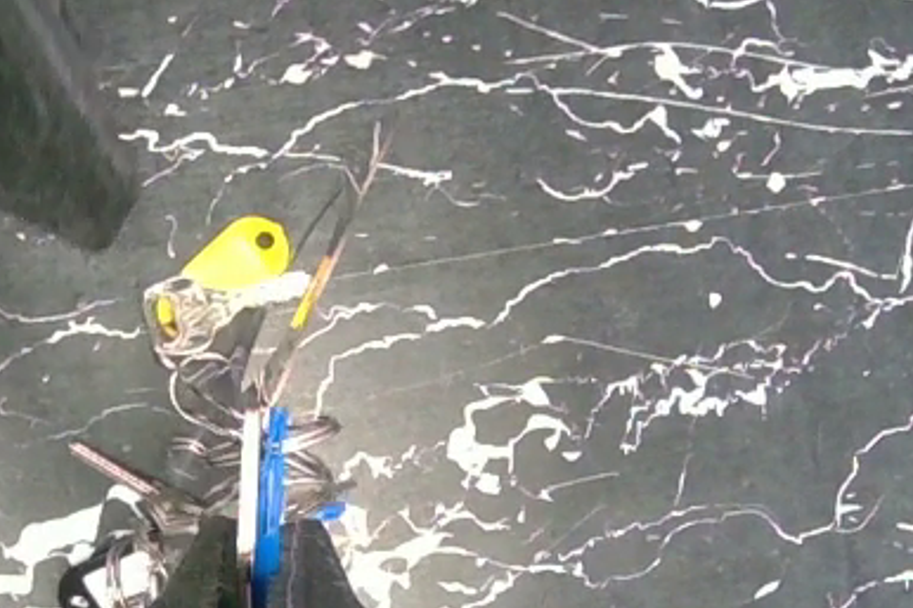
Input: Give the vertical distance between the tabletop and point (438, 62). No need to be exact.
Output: It's 0 centimeters up.
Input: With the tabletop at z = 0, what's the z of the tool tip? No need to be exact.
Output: The drop is 18 centimeters.
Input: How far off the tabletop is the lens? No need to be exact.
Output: The camera is at 33 centimeters.
